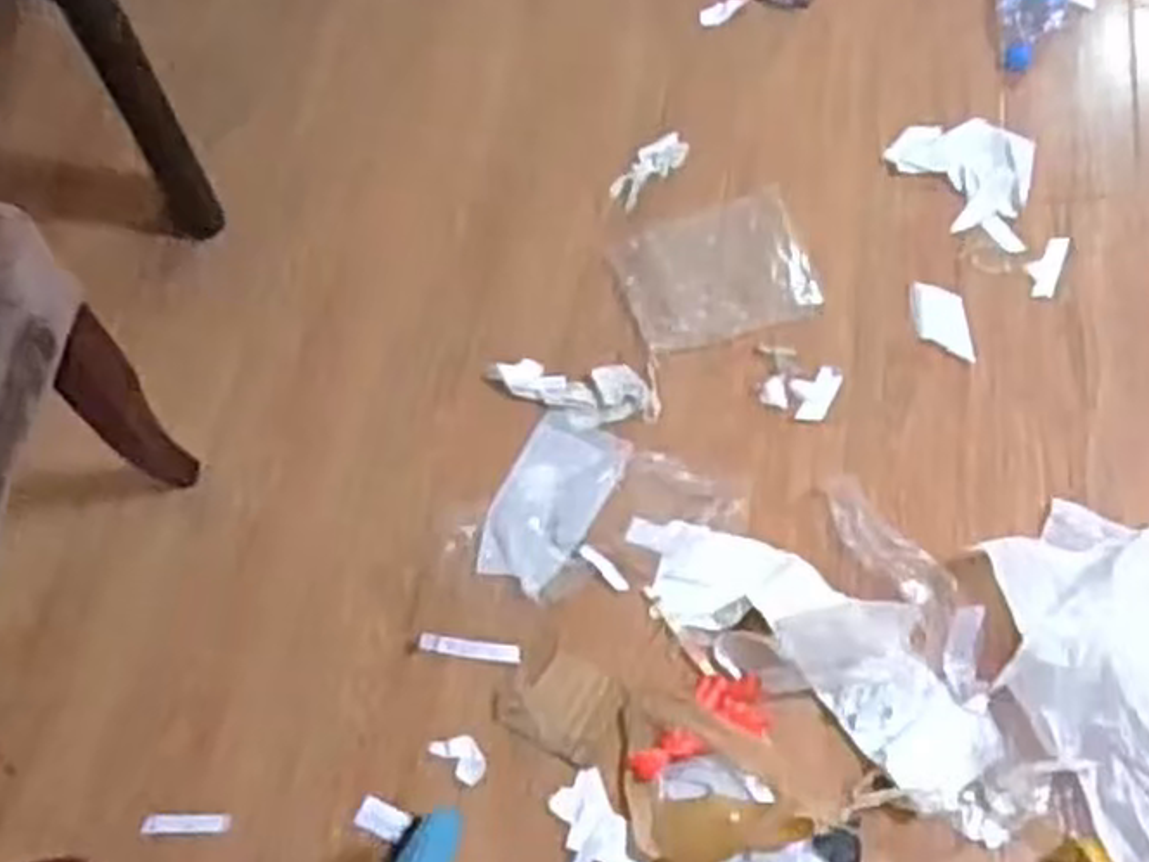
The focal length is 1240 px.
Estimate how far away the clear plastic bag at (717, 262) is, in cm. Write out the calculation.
Endpoints: (624, 303), (806, 248)
Actual size ≈ 21.1 cm
Apparent size = sqrt((806 - 624)^2 + (303 - 248)^2) = 190 px
Distance = focal length * actual size / apparent size = 1240 * 21.1 / 190 = 137.7 cm
